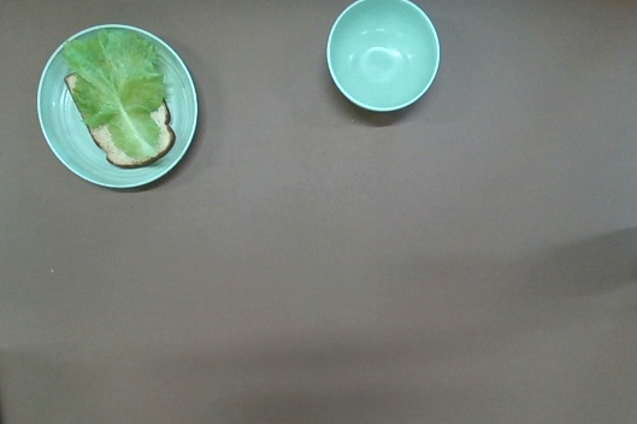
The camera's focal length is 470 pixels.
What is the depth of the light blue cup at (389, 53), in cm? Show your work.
Physical size ≈ 13.5 cm
Opposite edges: (326, 53), (438, 53)
Size in the image = 438 - 326 = 112 px
Depth = focal length · physical size / size in the image = 470 · 13.5 / 112 = 56.7 cm
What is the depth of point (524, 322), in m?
0.643
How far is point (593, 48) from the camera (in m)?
0.607
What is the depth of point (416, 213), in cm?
62.5
